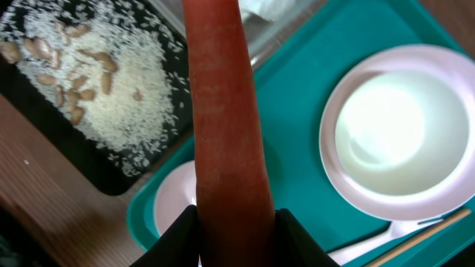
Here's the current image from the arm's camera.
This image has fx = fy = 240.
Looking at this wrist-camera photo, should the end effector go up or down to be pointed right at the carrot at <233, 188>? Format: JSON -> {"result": "up"}
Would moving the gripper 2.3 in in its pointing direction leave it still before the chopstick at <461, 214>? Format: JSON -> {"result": true}
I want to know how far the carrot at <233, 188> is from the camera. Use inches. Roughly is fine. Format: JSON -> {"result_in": 3}
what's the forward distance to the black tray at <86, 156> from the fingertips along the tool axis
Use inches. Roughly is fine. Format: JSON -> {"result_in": 7}
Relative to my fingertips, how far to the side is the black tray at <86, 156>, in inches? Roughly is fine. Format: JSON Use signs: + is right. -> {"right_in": -8}
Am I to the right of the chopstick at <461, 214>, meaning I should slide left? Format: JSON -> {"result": false}
